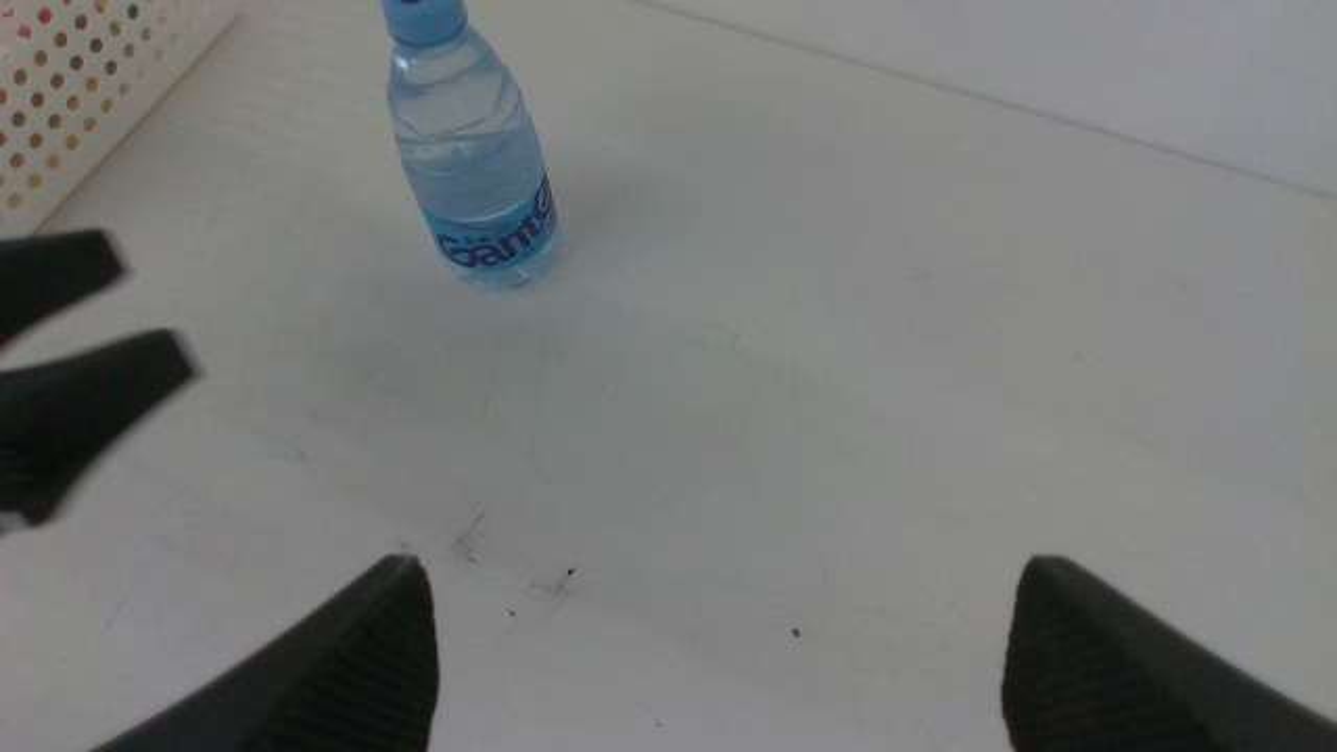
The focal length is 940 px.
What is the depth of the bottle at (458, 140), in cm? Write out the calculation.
Physical size ≈ 6.3 cm
Edge pixels: (399, 158), (532, 120)
Apparent size = sqrt((532 - 399)^2 + (158 - 120)^2) = 138 px
Depth = focal length * physical size / apparent size = 940 * 6.3 / 138 = 42.9 cm
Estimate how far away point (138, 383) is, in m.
0.312
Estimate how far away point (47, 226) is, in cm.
53.8
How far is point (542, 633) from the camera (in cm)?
40.5
